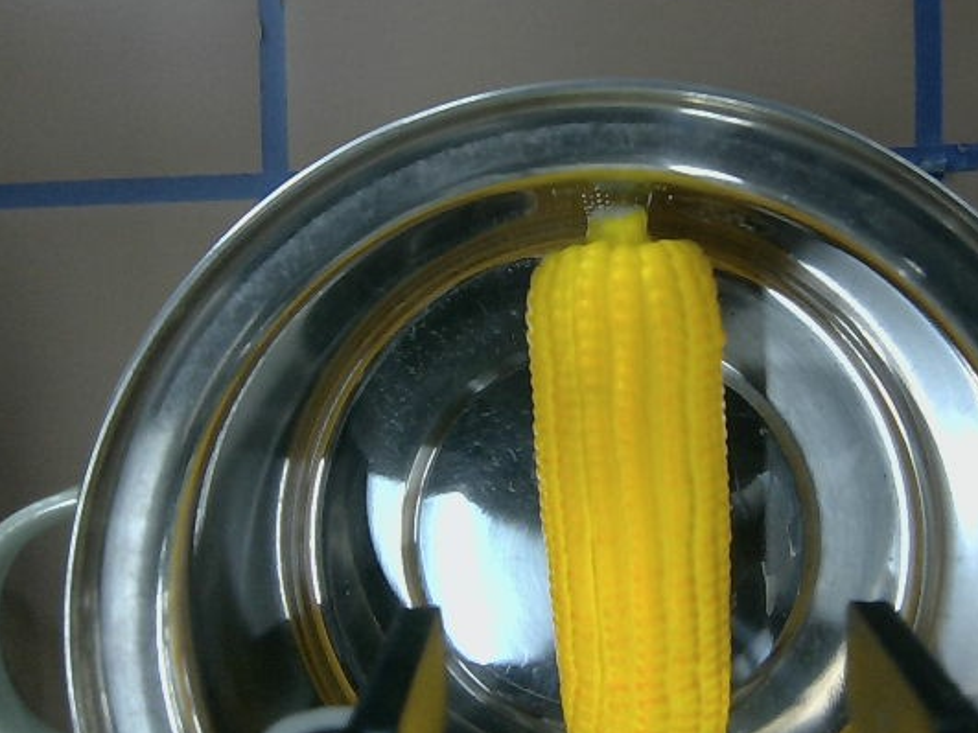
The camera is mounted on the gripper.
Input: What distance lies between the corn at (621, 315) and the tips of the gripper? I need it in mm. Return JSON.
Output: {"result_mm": 84}
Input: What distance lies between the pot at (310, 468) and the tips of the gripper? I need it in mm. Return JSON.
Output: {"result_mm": 140}
